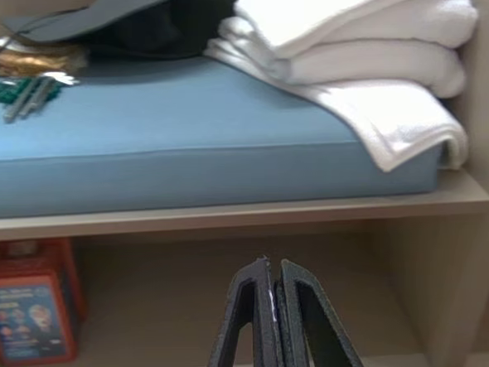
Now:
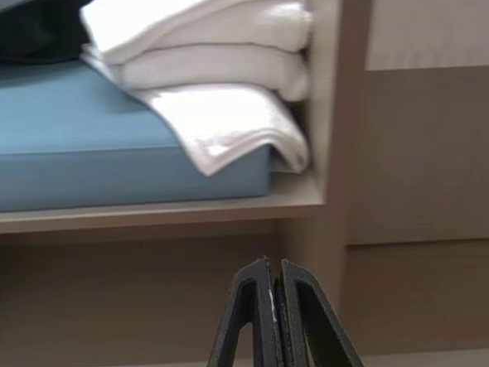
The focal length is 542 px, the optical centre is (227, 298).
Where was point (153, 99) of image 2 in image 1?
[320, 95]
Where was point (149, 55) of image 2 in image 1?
[317, 49]
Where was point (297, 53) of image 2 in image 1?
[455, 49]
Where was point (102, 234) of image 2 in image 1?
[194, 232]
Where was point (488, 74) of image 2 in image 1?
out of view
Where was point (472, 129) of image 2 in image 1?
out of view
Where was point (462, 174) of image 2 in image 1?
out of view
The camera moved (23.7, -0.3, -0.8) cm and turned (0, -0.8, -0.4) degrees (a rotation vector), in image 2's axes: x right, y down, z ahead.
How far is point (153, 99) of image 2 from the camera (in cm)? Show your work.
Same point in image 1: (320, 95)
Lens distortion: small
Without the rotation = (320, 95) rotated by (0, 0.8, 0.4) degrees = (329, 95)
Shift in x = 329 - 153 = 176 px
Pixels from centre = 329 - 227 = 102 px
Depth = (focal length * move right - pixels from centre * move ahead) / shift = (542 * 23.7 - 102 * (-0.8)) / 176 = (12845.4 - (-81.6)) / 176 = 12927 / 176 = 73.4 cm
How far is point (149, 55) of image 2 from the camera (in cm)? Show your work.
Same point in image 1: (317, 49)
Lens distortion: small
Without the rotation = (317, 49) rotated by (0, 0.8, 0.4) degrees = (327, 49)
Shift in x = 327 - 149 = 178 px
Pixels from centre = 327 - 227 = 100 px
Depth = (focal length * move right - pixels from centre * move ahead) / shift = (542 * 23.7 - 100 * (-0.8)) / 178 = (12845.4 - (-80)) / 178 = 12925.4 / 178 = 72.6 cm
